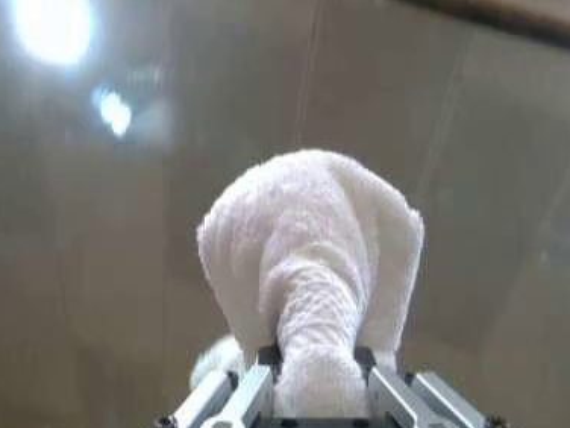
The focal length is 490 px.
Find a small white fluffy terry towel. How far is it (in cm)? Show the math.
Position in the image: (308, 245)
Endpoints: (230, 331), (422, 235)
Size in pixels = √((422 - 230)² + (331 - 235)²) = 215 px
Actual size ≈ 9.1 cm
Depth = focal length · actual size / size in pixels = 490 · 9.1 / 215 = 20.7 cm
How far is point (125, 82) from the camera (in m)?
0.892
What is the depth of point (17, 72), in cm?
90.1
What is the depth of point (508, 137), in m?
0.875
